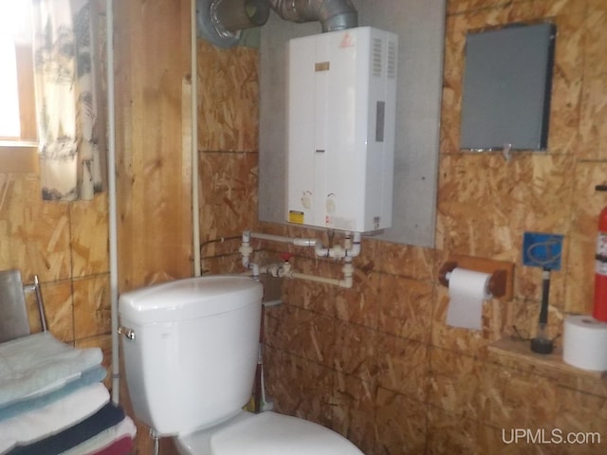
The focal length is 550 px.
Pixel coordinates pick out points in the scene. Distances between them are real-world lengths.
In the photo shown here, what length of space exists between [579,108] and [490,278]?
0.53 m

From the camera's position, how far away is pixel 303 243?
197 centimetres

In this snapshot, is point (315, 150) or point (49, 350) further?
point (315, 150)

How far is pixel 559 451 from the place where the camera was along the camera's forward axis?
63.2 inches

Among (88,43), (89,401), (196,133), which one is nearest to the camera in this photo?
(89,401)

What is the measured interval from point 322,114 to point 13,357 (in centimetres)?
113

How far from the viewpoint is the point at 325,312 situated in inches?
84.4

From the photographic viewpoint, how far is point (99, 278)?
1835mm

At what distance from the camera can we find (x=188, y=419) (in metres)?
1.69

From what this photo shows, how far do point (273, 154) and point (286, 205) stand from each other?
0.34m

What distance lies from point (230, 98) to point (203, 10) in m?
0.32

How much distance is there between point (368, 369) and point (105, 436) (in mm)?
958

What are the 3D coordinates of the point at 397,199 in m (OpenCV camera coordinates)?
(0.32, -0.09, 1.87)

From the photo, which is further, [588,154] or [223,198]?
[223,198]

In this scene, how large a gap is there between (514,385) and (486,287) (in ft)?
1.04

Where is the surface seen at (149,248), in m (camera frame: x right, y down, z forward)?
(-0.53, 0.07, 1.90)

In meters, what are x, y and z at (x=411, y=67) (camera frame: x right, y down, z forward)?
(0.35, -0.52, 1.80)

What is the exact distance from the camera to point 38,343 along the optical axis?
1.55 metres

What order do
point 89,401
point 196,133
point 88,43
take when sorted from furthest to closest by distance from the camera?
point 196,133
point 88,43
point 89,401

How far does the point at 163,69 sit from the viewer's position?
73.4 inches

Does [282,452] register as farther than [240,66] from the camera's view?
No

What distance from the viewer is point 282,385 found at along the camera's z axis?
2.33 meters

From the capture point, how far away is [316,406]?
7.25 feet
